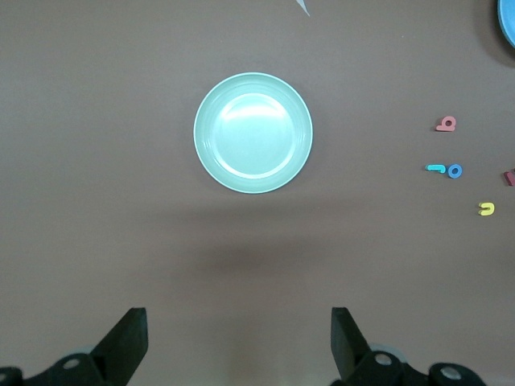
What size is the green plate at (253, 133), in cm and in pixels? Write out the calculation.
Physical size ~ 19.6 cm
Edges: (211, 90), (295, 174)
Size in pixels = sqrt((295 - 211)**2 + (174 - 90)**2) = 119 px
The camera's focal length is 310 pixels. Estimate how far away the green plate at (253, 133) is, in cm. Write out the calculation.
Depth = focal length * physical size / size in pixels = 310 * 19.6 / 119 = 51.1 cm
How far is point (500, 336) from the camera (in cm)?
61.8
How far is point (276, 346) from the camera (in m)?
0.615
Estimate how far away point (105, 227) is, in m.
0.568
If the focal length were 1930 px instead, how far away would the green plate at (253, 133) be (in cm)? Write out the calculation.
Depth = focal length * physical size / size in pixels = 1930 * 19.6 / 119 = 317.9 cm
